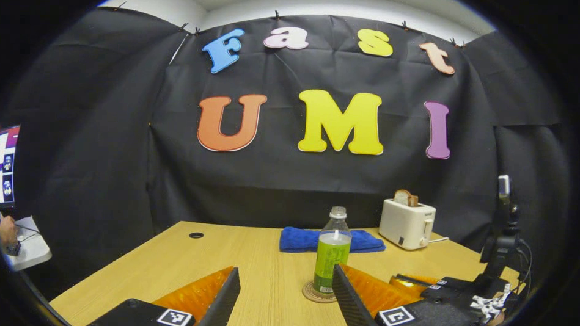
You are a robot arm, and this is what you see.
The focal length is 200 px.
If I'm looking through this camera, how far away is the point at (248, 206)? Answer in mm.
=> Close to 719 millimetres.
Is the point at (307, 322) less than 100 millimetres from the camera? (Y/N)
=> N.
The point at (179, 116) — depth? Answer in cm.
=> It's roughly 75.7 centimetres from the lens.
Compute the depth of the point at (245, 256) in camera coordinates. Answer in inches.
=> 17.8 inches.
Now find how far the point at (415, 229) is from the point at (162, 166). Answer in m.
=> 1.007 metres or so.
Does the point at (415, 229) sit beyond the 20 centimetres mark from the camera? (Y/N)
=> Y.
